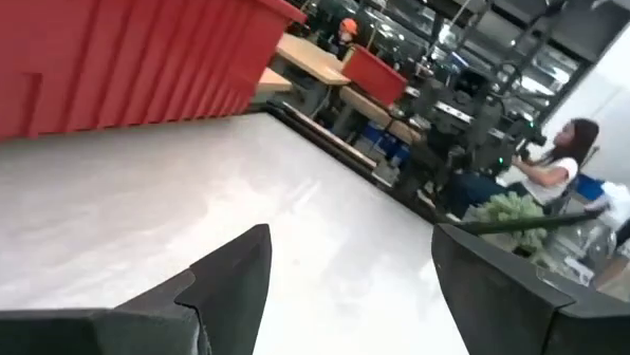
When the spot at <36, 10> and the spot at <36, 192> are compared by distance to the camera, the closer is the spot at <36, 10>.
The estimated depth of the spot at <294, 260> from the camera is 0.40 m.
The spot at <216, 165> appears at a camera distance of 0.49 m.
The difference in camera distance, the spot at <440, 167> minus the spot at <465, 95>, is 0.12 m.
